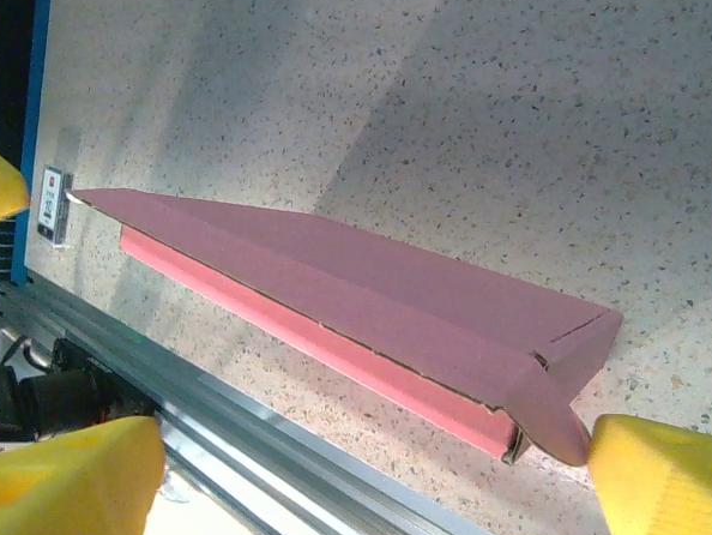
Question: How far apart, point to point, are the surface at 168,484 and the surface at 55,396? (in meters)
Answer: Approximately 0.137 m.

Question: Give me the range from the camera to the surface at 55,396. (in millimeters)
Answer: Approximately 444 mm.

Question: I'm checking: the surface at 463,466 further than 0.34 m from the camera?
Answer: No.

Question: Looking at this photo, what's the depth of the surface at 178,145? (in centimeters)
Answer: Approximately 42.0 cm.

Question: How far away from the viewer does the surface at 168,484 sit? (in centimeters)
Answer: Approximately 42.3 cm.

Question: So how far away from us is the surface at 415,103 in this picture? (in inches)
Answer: Approximately 10.9 in.

